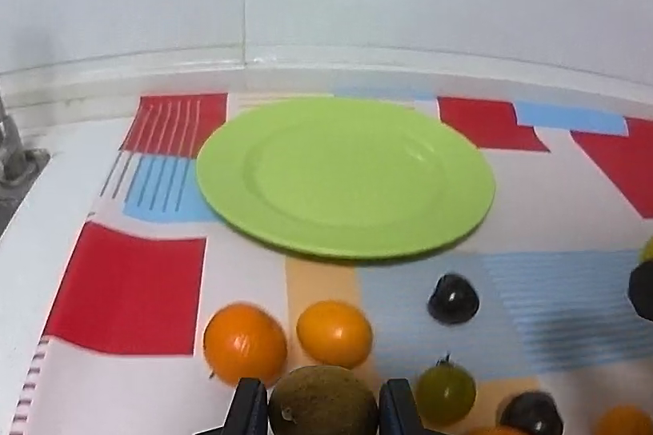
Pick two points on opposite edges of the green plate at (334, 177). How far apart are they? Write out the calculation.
Physical size ≈ 21.0 cm
Opposite edges: (197, 169), (494, 188)
Size in pixels = √((494 - 197)² + (188 - 169)²) = 298 px
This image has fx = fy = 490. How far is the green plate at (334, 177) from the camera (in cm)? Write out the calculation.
Distance = focal length · physical size / size in pixels = 490 · 21.0 / 298 = 34.5 cm
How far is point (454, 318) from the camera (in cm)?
25.4
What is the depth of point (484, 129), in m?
0.440
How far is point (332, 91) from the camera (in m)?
0.450
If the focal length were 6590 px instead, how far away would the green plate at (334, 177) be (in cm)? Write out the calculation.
Distance = focal length · physical size / size in pixels = 6590 · 21.0 / 298 = 464.4 cm
